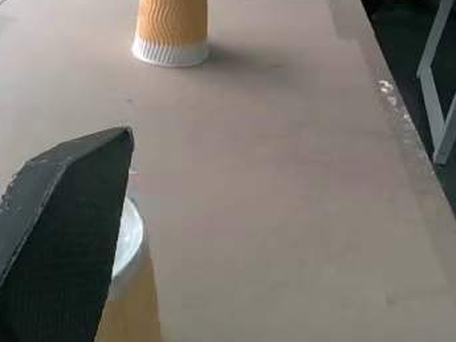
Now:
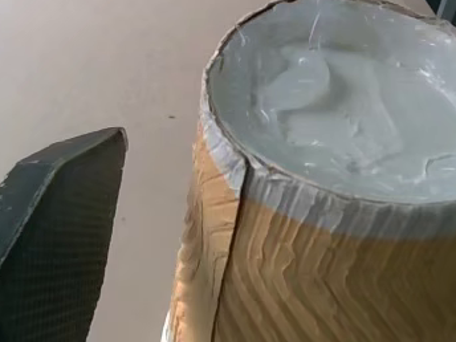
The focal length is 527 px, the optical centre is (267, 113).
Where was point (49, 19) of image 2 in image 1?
[54, 30]
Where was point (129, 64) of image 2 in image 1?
[106, 65]
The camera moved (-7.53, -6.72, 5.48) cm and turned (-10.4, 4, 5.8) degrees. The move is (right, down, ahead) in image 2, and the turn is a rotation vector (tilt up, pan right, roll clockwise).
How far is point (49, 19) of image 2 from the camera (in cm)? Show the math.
Match in image 1: (54, 30)
Lens distortion: small
With the camera's turn undone = (54, 30) rotated by (10.4, -4, -5.8) degrees = (-14, -50)
Shift in y = -50 - 19 = -69 px
Pixels from centre = -50 - 113 = -163 px
Depth = (focal length · move down - pixels from centre · move ahead) / shift = (527 · (-6.72) - (-163) · 5.48) / (-69) = (-3541.44 - (-893.24)) / (-69) = -2648.2 / (-69) = 38.4 cm
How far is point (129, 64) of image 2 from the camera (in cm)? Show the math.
Match in image 1: (106, 65)
Lens distortion: small
With the camera's turn undone = (106, 65) rotated by (10.4, -4, -5.8) degrees = (50, -17)
Shift in y = -17 - 64 = -81 px
Pixels from centre = -17 - 113 = -130 px
Depth = (focal length · move down - pixels from centre · move ahead) / shift = (527 · (-6.72) - (-130) · 5.48) / (-81) = (-3541.44 - (-712.4)) / (-81) = -2829.04 / (-81) = 34.9 cm
